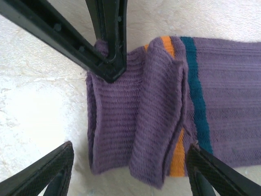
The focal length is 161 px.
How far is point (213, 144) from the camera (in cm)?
11.6
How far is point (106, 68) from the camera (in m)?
0.09
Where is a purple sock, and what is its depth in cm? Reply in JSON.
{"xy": [138, 122], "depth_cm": 10.2}
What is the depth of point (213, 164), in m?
0.07
